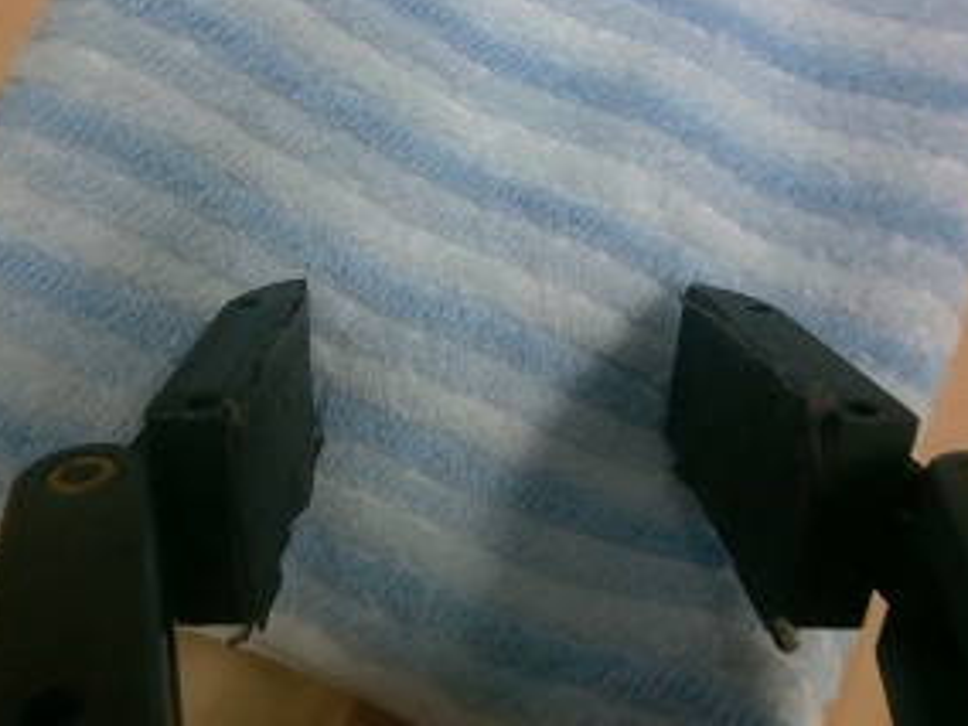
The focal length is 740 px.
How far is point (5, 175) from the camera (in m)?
0.096
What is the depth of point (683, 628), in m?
0.093
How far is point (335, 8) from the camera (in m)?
0.107
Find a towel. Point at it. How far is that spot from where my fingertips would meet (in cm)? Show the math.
Where the fingertips would meet: at (489, 366), depth ~ 11.4 cm
Towel: at (512, 117), depth ~ 11.0 cm
Ahead = object depth - fingertip depth = 11.0 - 11.4 = -0.4 cm
Right of the fingertips ~ 0.3 cm
Down from the fingertips ~ -3.7 cm
Distance = sqrt(ahead**2 + right**2 + down**2) = sqrt((-0.4)**2 + 0.3**2 + (-3.7)**2) = 3.7 cm
